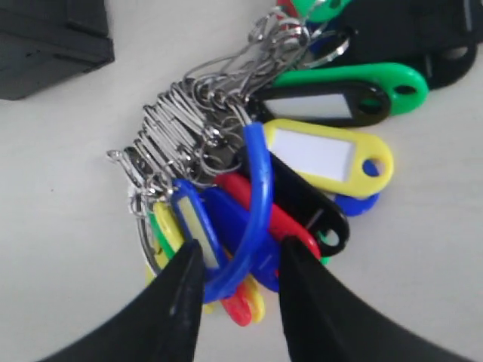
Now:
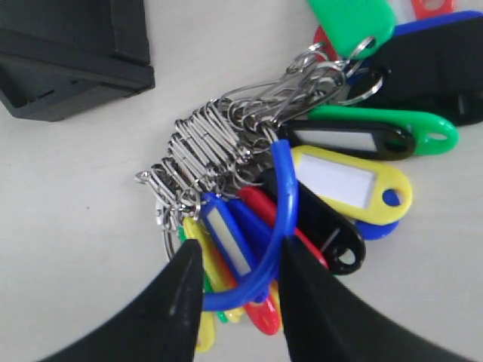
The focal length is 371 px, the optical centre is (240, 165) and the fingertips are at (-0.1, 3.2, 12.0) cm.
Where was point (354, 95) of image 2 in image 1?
[320, 55]
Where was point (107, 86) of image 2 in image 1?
[63, 59]
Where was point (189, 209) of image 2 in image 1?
[160, 194]
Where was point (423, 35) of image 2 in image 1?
out of view
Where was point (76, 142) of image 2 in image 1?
[39, 121]
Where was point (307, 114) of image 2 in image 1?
[274, 80]
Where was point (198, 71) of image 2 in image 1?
[159, 43]
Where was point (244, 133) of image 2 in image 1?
[212, 113]
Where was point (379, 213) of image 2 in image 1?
[359, 185]
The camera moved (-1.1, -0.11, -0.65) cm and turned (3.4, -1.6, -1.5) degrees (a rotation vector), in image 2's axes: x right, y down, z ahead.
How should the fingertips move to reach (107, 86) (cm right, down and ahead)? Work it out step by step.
In image 1: (63, 59)
Lens distortion: small
With the camera's turn undone = (63, 59) rotated by (-3.4, 1.6, 1.5) degrees = (81, 79)
Parallax in x = 81 - 107 = -26 px
Pixels from centre = 81 - 240 = -159 px
Depth = (focal length · move right - pixels from centre · move ahead) / parallax = (371 · (-1.1) - (-159) · (-0.65)) / (-26) = (-408.1 - 103.35) / (-26) = -511.45 / (-26) = 19.7 cm
Right of the camera = (x - centre x) · depth / focal length = (107 - 240) · 19.7 / 371 = -7.1 cm
Down from the camera = (y - centre y) · depth / focal length = (86 - 165) · 19.7 / 371 = -4.2 cm
From the fingertips = (right, down, depth) - fingertips = (-7.1, -4.2, 19.7) - (-0.1, 3.2, 12.0) = (-7.0, -7.4, 7.7) cm
Would closing now pinch that exact spot? no
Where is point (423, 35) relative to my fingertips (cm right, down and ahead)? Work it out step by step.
In image 1: out of view, so can't triangulate
Depth by eye ≈ 12.1 cm
Right of the camera = (x - centre x) · depth / focal length = (423 - 240) · 12.1 / 371 = 6.0 cm
Down from the camera = (y - centre y) · depth / focal length = (35 - 165) · 12.1 / 371 = -4.2 cm
From the fingertips = (right, down, depth) - fingertips = (6.0, -4.2, 12.1) - (-0.1, 3.2, 12.0) = (6.1, -7.4, 0.1) cm
Would closing now pinch that exact spot? no
